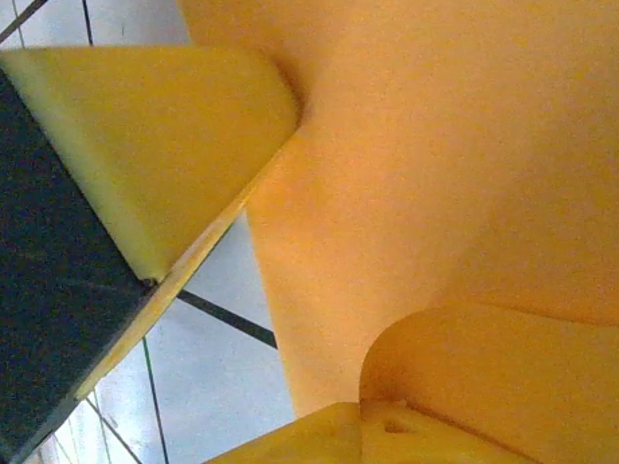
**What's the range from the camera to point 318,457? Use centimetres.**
About 7.0 centimeters.

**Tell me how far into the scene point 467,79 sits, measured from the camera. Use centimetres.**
About 6.6 centimeters.

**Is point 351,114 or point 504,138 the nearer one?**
Point 504,138.

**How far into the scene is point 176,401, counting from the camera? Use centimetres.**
About 18.6 centimeters.

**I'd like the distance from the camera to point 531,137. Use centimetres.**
About 6.0 centimeters.

